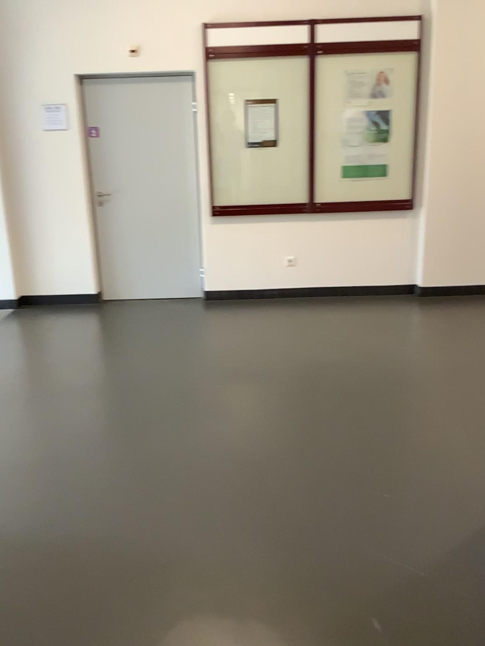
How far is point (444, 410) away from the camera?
3642mm

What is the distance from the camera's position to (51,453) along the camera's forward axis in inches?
128

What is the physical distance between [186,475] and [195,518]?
35cm

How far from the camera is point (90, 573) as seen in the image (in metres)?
2.37

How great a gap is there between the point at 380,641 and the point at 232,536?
72 centimetres

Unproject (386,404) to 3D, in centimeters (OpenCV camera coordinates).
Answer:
(82, 46, 374)

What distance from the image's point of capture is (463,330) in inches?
194

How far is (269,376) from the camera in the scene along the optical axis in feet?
13.8

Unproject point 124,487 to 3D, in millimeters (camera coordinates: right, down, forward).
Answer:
(-527, 736, 2925)

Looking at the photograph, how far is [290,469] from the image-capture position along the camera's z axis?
10.0 feet

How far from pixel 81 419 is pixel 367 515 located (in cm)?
170

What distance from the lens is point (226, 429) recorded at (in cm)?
348

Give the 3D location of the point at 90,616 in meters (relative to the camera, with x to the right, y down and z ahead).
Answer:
(-0.50, 0.97, 2.17)

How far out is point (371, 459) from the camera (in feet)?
10.3

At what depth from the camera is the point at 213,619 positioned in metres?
2.15
